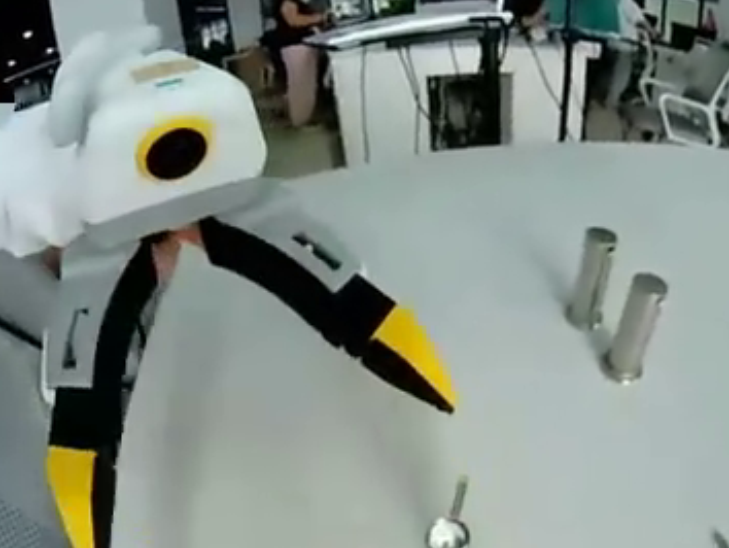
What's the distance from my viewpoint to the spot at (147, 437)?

23.3 centimetres.

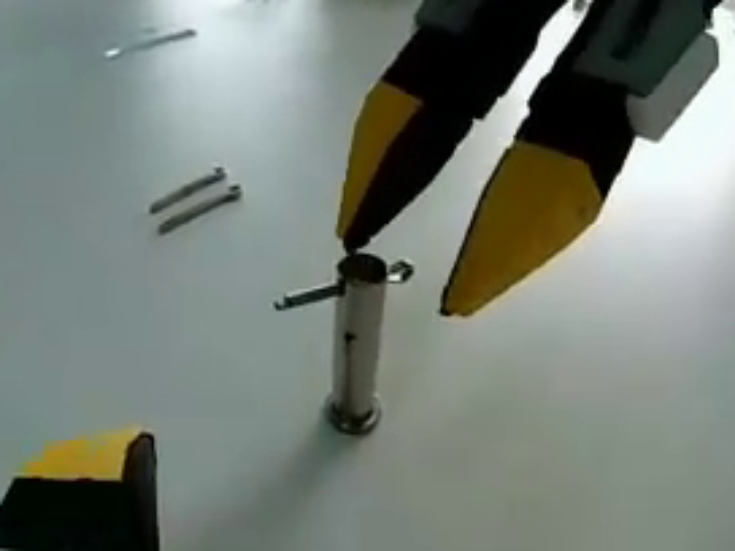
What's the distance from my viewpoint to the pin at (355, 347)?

16.2 centimetres.

